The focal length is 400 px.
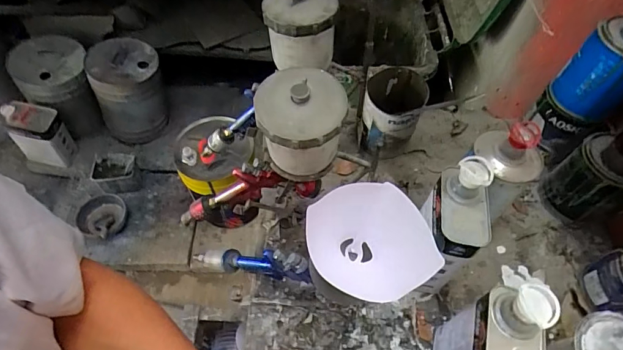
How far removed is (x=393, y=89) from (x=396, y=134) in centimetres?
9.0

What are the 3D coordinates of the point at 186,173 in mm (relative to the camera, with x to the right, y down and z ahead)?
(-394, -5, 1259)

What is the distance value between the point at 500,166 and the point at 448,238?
0.525 ft

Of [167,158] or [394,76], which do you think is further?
[167,158]

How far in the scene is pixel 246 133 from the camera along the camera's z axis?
72.6 cm

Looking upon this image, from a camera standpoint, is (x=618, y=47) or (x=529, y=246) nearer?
(x=618, y=47)

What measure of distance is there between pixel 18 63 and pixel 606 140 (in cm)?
158.5

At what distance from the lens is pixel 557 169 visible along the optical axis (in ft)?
2.335

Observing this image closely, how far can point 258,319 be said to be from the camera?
0.595 m

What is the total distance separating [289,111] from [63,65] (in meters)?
1.212

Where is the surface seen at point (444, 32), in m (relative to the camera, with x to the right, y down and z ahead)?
(0.420, -0.451, 1.263)

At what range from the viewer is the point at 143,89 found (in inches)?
56.28

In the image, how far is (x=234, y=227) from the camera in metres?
1.499

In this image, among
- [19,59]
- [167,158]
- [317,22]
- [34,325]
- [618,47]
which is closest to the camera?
[34,325]

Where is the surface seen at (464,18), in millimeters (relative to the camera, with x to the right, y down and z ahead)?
(482, -494, 1260)

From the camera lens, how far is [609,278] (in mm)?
583

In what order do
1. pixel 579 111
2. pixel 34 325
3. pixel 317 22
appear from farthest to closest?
1. pixel 579 111
2. pixel 317 22
3. pixel 34 325

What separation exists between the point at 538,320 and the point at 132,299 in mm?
386

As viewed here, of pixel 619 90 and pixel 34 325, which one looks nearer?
pixel 34 325

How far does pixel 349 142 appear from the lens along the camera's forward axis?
30.93 inches

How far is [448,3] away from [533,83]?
0.383 meters

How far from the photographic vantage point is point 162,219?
1487 millimetres

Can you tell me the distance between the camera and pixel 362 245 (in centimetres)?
44.2
